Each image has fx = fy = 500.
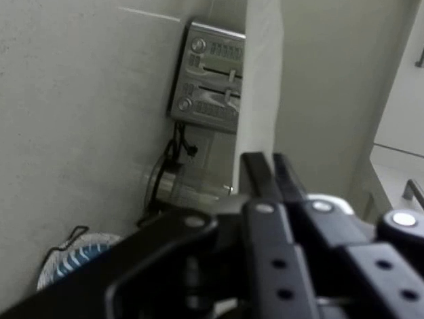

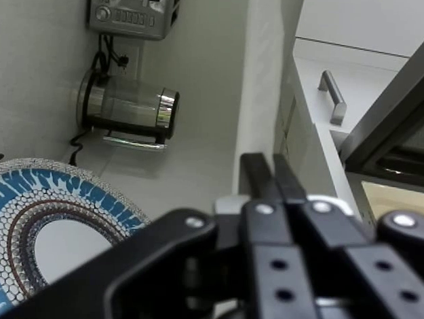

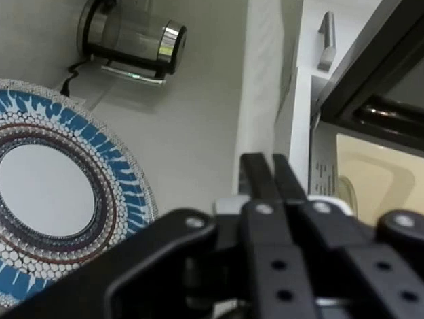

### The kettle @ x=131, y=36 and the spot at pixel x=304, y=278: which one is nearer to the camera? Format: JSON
{"answer": "spot at pixel x=304, y=278"}

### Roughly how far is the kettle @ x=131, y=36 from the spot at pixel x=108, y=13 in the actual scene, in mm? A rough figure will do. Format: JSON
{"answer_mm": 86}

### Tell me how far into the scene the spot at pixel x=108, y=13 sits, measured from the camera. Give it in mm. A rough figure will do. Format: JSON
{"answer_mm": 1191}

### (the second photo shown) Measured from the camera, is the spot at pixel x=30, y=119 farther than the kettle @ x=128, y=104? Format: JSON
{"answer": false}

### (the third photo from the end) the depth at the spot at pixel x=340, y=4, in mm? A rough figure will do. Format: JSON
{"answer_mm": 1355}

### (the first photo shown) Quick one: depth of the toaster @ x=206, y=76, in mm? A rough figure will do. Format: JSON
{"answer_mm": 1182}

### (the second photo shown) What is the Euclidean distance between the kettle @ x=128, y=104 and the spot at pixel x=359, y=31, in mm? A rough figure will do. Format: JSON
{"answer_mm": 567}

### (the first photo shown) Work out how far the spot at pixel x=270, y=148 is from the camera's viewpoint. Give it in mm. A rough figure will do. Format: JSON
{"answer_mm": 165}

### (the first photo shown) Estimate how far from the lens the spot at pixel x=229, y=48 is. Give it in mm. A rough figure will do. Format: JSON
{"answer_mm": 1160}

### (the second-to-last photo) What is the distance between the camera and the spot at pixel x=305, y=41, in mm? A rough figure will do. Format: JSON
{"answer_mm": 1107}

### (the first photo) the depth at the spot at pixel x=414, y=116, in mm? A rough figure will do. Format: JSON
{"answer_mm": 1111}

